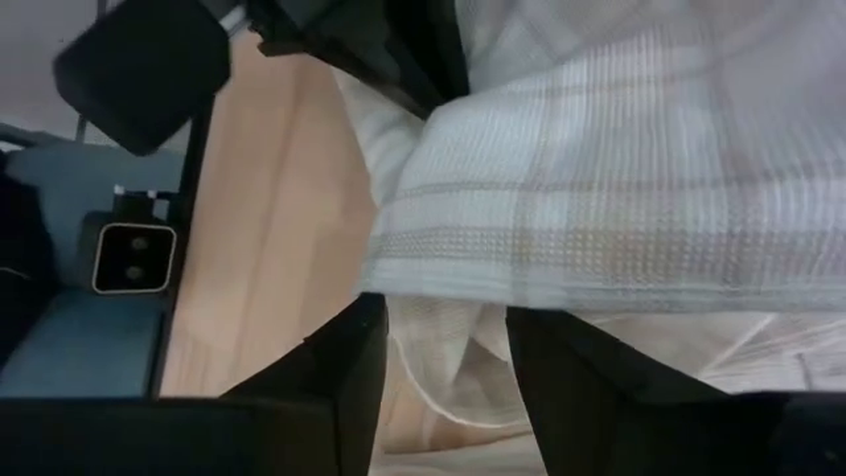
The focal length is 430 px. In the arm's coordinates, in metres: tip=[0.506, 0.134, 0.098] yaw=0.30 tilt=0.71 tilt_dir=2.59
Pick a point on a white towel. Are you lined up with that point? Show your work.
White towel: at (443, 364)
Where the gripper would land if it went straight down: (543, 309)
Gap right in the picture ~ -0.022 m
Gap up in the picture ~ -0.018 m
Picture right, in the arm's axes = (cos(yaw), sin(yaw)) = (cos(0.30), sin(0.30)) = (0.955, 0.296)
Picture up, in the arm's axes = (-sin(yaw), cos(yaw)) = (-0.296, 0.955)
Move = gap right * picture right + gap up * picture up = -0.022 * (0.955, 0.296) + (-0.018) * (-0.296, 0.955) = (-0.016, -0.024) m
Target = tip + move = (0.506, 0.134) + (-0.016, -0.024) = (0.490, 0.110) m
Length of the move = sqrt((-0.016)**2 + (-0.024)**2) = 0.029 m
Lined up (within 0.02 m)? 0.029 >= 0.02, so no
